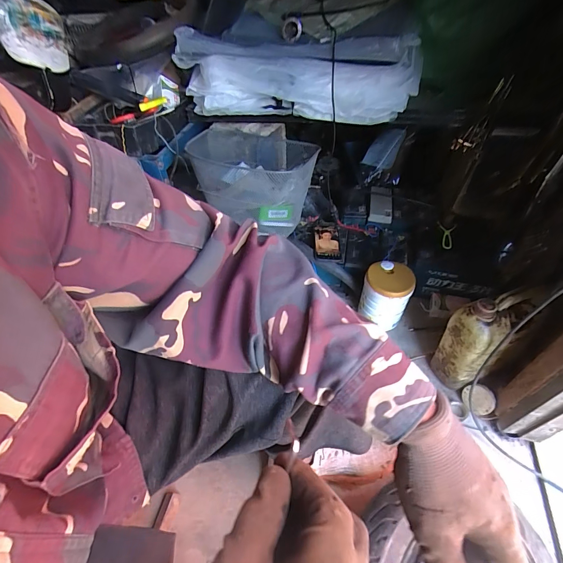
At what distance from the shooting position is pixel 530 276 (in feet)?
2.37

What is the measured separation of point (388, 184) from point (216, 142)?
639 mm

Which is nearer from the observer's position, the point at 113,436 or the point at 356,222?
the point at 113,436

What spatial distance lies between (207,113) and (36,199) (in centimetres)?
81.6

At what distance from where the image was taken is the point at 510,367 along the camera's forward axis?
79.2 cm

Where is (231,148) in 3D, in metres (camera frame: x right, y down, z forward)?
(-0.149, -0.391, 0.972)

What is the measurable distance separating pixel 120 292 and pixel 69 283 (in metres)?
0.04

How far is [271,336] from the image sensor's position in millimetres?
297

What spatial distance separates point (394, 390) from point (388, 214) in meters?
0.88

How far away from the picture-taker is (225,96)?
0.84m

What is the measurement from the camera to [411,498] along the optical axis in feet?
0.79

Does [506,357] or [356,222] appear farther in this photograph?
[356,222]

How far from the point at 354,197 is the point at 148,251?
0.92m

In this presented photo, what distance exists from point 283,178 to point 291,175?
0.02 m

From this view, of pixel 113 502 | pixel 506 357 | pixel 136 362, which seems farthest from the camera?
pixel 506 357

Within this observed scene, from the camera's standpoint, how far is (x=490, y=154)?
0.84m

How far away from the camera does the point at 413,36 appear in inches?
30.99

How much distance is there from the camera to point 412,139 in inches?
46.78

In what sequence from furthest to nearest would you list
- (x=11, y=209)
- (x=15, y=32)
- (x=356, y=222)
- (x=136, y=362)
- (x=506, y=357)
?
(x=356, y=222) > (x=506, y=357) > (x=15, y=32) > (x=136, y=362) > (x=11, y=209)

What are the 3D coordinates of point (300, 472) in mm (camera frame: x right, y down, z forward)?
(13, 125, 215)

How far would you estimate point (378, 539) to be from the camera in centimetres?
46.3

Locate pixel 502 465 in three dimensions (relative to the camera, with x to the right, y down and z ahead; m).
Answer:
(0.481, 0.402, 0.719)
